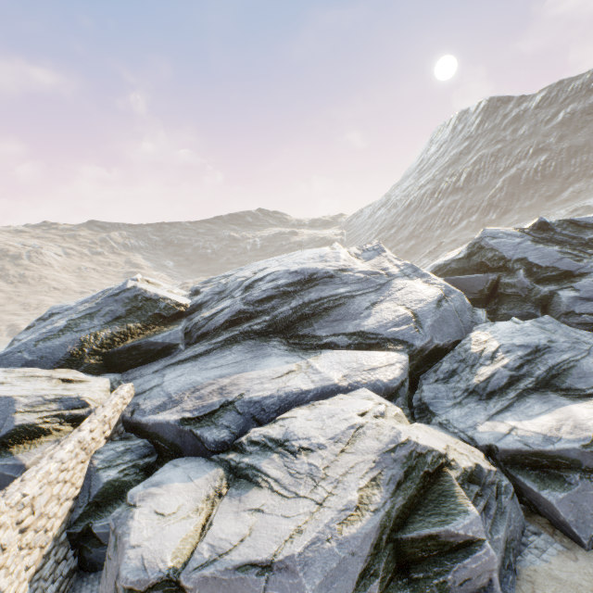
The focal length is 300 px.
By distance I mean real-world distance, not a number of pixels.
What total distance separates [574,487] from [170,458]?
10.4m

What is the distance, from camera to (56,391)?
31.0 feet

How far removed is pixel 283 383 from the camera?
31.0 feet

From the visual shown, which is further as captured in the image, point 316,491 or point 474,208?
point 474,208

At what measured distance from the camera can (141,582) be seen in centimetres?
462

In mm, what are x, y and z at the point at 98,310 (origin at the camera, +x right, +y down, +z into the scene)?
(-9367, 680, 14039)

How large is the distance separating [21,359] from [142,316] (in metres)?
4.81

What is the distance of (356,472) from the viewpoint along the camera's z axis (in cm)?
518

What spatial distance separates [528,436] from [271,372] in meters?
7.38

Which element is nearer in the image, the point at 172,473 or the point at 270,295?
the point at 172,473

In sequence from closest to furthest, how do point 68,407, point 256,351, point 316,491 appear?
point 316,491 < point 68,407 < point 256,351

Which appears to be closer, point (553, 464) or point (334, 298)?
point (553, 464)

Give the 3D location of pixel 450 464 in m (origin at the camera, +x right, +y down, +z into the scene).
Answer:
(3.18, 3.47, 6.11)

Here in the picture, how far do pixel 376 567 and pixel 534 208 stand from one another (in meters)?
79.8

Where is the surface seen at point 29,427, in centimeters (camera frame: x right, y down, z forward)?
(-742, 364, 823)

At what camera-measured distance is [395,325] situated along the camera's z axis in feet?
38.1

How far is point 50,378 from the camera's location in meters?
10.4

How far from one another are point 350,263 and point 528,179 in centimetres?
7564

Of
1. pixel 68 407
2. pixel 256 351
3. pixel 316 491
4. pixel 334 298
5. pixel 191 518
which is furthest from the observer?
pixel 334 298

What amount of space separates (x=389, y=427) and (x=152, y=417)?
7073mm

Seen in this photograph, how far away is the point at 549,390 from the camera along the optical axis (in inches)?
353

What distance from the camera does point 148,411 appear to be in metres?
9.61

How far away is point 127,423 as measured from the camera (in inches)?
390
